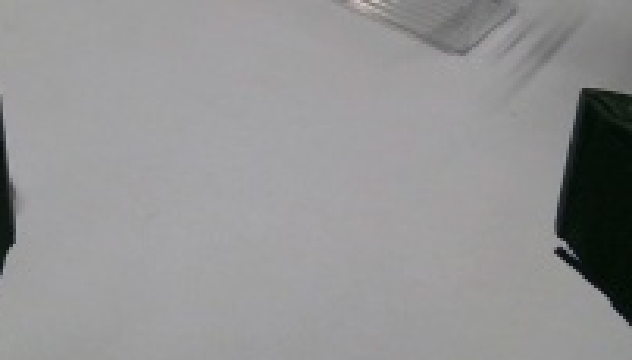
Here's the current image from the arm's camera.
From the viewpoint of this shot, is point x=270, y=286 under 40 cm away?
yes
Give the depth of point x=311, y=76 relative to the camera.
It's 37 cm away.
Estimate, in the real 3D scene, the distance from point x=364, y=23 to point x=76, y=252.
24 cm
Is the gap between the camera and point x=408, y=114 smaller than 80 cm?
yes
